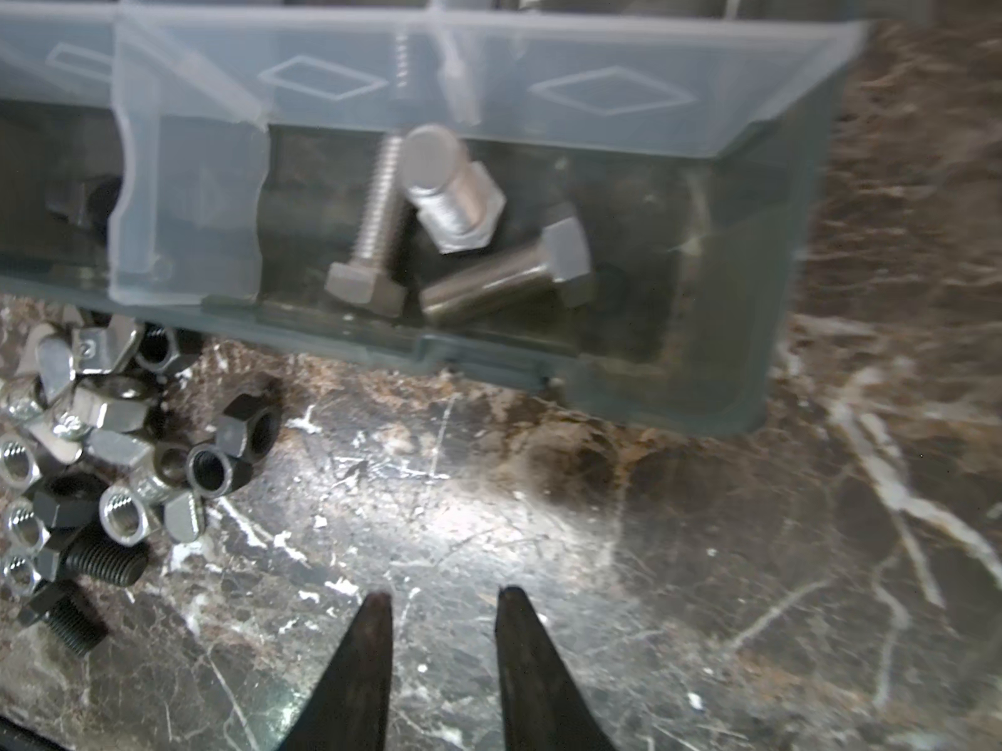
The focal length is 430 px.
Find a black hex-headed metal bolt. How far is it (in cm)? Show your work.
Pixel: (51, 606)
Edges: (35, 593), (93, 647)
Span in the image = sqrt((93 - 35)^2 + (647 - 593)^2) = 79 px
Actual span ≈ 3.3 cm
Distance from the camera = focal length * actual span / span in the image = 430 * 3.3 / 79 = 18.0 cm
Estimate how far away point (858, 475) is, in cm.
12.5
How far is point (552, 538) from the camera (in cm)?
14.7
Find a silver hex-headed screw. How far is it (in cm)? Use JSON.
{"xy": [456, 196], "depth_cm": 9.8}
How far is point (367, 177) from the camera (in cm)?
14.5
